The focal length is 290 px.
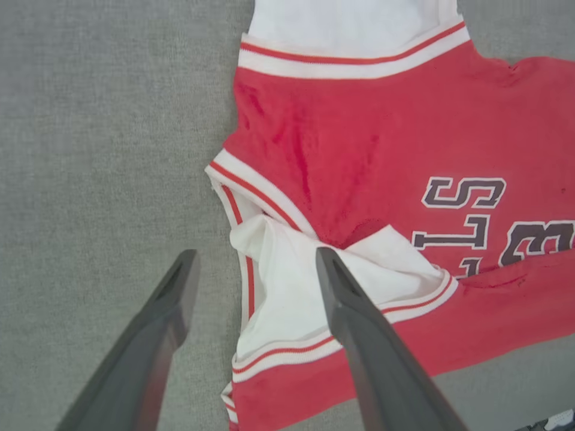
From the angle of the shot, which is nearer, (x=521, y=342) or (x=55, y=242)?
(x=55, y=242)

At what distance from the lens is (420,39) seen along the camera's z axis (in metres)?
0.207

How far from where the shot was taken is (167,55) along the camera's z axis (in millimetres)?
176

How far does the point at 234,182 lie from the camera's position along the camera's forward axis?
17.3 cm

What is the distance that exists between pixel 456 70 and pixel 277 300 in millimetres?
207

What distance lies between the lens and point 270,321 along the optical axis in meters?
0.177

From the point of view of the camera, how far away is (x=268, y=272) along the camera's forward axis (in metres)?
0.166

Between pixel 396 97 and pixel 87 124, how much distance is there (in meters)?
0.201

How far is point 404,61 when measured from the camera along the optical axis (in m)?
0.206

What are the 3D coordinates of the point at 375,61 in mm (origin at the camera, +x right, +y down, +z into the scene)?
(59, -104, 199)

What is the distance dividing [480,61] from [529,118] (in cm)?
6.1

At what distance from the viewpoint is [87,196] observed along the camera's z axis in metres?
0.165

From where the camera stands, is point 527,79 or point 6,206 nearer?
point 6,206

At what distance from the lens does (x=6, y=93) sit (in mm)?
155

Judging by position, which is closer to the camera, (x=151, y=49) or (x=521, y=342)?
(x=151, y=49)

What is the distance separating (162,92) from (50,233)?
0.108 meters

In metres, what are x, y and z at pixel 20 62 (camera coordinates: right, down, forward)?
(-0.161, -0.093, 0.157)

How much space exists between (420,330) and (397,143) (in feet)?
0.440

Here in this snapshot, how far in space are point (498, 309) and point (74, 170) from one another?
12.19 inches

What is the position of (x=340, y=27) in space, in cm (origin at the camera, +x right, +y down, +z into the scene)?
(3.5, -12.2, 18.9)

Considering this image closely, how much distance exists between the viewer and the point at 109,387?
0.053 m
